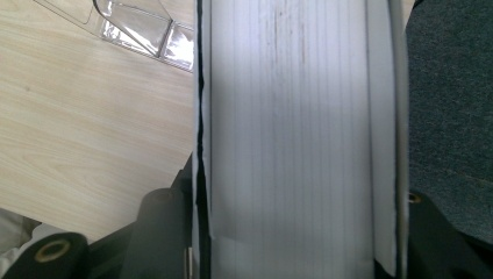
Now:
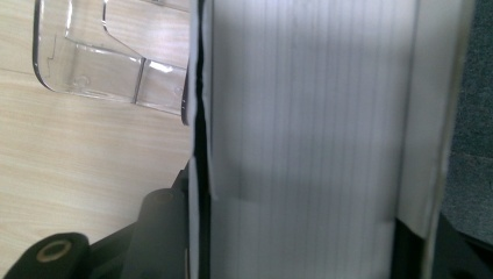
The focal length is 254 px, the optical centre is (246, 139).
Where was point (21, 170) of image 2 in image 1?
[49, 108]
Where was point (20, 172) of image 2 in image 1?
[48, 110]
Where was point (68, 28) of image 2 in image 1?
out of view
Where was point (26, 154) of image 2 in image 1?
[56, 94]
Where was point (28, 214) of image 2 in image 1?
[49, 149]
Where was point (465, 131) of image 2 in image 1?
[468, 153]
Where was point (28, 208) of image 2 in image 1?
[50, 144]
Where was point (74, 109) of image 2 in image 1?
[104, 59]
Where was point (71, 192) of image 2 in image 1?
[90, 133]
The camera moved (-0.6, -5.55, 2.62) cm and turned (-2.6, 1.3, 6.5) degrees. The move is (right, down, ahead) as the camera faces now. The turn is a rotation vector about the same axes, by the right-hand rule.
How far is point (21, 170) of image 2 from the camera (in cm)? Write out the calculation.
In image 1: (49, 108)
Lens distortion: small
Corrected for the turn = (49, 108) rotated by (2.6, -1.3, -6.5) degrees = (36, 119)
Disparity in y = 119 - 170 = -51 px
Pixels from centre = 119 - 139 = -20 px
Depth = (focal length * move down - pixels from centre * move ahead) / disparity = (254 * (-5.55) - (-20) * 2.62) / (-51) = (-1409.7 - (-52.4)) / (-51) = -1357.3 / (-51) = 26.6 cm
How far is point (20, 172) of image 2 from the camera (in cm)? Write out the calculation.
In image 1: (48, 110)
Lens distortion: small
Corrected for the turn = (48, 110) rotated by (2.6, -1.3, -6.5) degrees = (35, 121)
Disparity in y = 121 - 172 = -51 px
Pixels from centre = 121 - 139 = -18 px
Depth = (focal length * move down - pixels from centre * move ahead) / disparity = (254 * (-5.55) - (-18) * 2.62) / (-51) = (-1409.7 - (-47.16)) / (-51) = -1362.54 / (-51) = 26.7 cm
